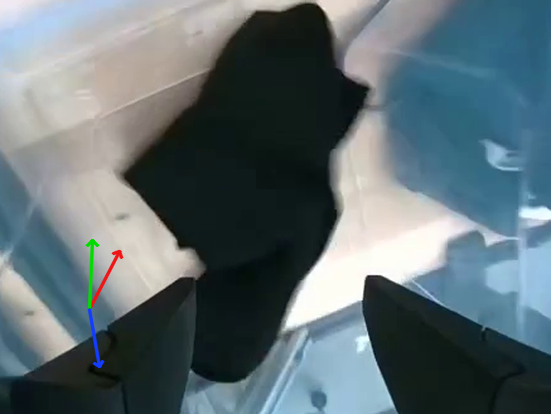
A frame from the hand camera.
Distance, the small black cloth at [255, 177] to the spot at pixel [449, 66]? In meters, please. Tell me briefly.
Just about 0.117 m.

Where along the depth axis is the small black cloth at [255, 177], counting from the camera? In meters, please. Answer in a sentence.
Its depth is about 0.212 m.

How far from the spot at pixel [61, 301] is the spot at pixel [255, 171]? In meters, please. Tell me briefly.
approx 0.142 m

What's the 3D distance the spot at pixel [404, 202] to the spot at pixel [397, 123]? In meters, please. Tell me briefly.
Just about 0.056 m.

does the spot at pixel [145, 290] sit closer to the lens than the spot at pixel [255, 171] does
No

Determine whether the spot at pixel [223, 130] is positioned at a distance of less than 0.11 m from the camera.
No

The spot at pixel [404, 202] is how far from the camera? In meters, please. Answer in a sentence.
It's roughly 0.270 m from the lens.

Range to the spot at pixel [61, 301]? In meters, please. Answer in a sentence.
That's 0.234 m.

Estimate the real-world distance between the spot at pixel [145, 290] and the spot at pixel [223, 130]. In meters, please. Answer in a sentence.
They're about 0.114 m apart.

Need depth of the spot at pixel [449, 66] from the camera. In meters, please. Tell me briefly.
0.224 m or so.

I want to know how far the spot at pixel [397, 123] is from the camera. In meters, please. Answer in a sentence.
It's about 0.239 m away.

